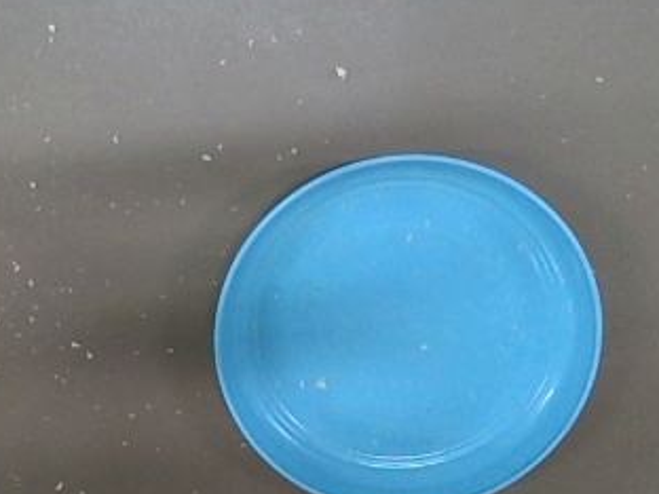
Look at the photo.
estimated depth of the spot at 347,290 ... 17.4 inches
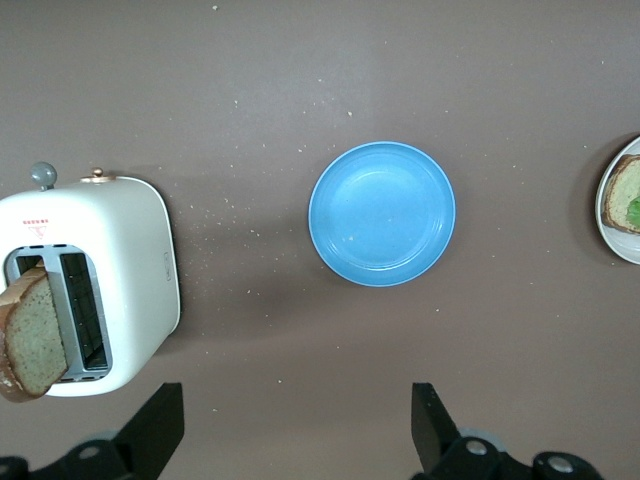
estimated depth of the spot at 149,82 ... 19.3 inches
